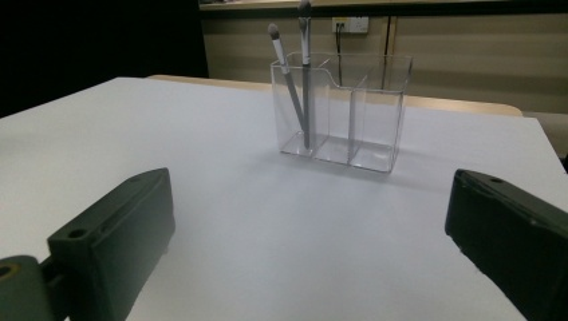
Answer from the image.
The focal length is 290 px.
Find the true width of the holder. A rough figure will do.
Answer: 13 centimetres
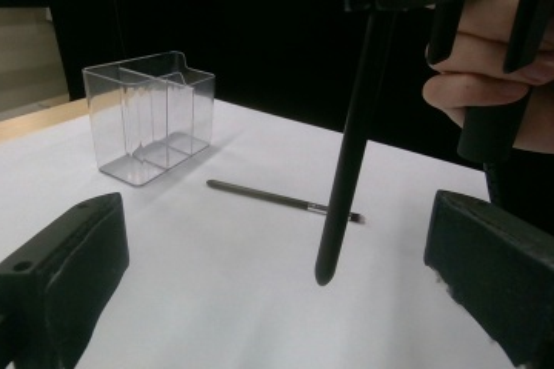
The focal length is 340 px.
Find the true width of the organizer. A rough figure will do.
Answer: 13 centimetres
